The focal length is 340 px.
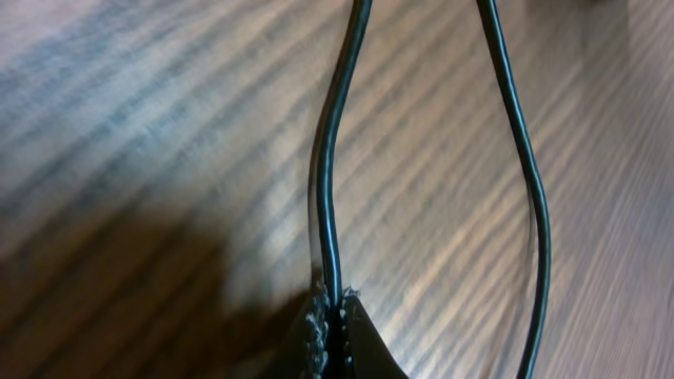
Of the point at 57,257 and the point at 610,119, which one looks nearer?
the point at 57,257

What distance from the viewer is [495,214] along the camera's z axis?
139 millimetres

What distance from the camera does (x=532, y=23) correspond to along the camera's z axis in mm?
159

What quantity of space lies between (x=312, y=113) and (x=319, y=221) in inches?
1.26

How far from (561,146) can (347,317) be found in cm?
14.9

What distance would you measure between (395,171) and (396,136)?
0.012 m

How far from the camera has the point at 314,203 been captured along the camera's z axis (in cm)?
10.0

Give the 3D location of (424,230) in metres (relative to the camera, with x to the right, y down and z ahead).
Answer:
(0.031, 0.014, 0.120)

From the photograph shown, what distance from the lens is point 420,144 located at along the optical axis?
121mm

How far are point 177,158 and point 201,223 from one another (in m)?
0.017

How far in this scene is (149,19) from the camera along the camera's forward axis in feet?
0.267

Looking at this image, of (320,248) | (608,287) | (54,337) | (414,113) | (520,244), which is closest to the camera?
(54,337)

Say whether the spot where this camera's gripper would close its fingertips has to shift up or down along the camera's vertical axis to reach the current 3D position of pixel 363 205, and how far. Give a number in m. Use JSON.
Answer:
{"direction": "up", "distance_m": 0.029}

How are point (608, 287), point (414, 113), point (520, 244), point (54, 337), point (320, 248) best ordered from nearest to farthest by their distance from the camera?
point (54, 337)
point (320, 248)
point (414, 113)
point (520, 244)
point (608, 287)

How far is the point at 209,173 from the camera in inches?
3.40

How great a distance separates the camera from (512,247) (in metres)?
0.144

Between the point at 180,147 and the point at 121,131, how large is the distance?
1.3 cm

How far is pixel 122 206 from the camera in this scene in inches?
3.02

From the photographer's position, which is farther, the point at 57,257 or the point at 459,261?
the point at 459,261

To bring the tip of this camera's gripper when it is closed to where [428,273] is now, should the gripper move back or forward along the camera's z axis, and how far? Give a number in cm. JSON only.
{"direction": "forward", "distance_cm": 2.5}

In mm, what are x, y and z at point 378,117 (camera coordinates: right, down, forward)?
(13, -24, 113)

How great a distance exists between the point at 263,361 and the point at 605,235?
7.48 inches

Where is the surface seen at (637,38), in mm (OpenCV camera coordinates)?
(191, -97, 217)

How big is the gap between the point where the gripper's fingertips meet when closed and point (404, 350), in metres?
0.035

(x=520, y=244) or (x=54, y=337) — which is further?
(x=520, y=244)

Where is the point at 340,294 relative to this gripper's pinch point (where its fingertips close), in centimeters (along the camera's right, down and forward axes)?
(0.2, -0.3, 0.4)

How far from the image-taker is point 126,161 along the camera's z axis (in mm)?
78
